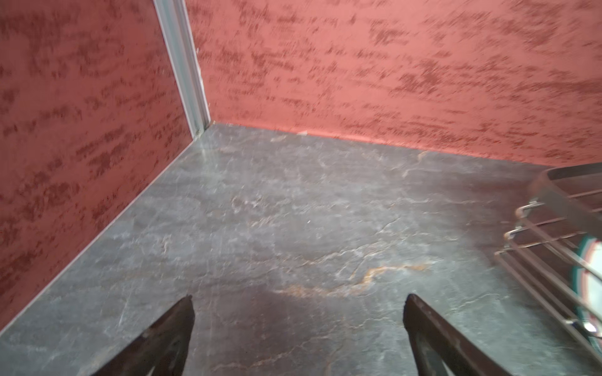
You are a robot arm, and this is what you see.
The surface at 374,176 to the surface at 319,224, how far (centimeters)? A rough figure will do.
14 centimeters
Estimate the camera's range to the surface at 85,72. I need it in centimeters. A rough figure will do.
26 centimeters
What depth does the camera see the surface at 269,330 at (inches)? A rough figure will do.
7 inches
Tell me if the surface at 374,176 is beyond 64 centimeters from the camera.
no
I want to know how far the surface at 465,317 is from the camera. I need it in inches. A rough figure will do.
8 inches
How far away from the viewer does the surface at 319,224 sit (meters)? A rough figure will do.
0.27 meters
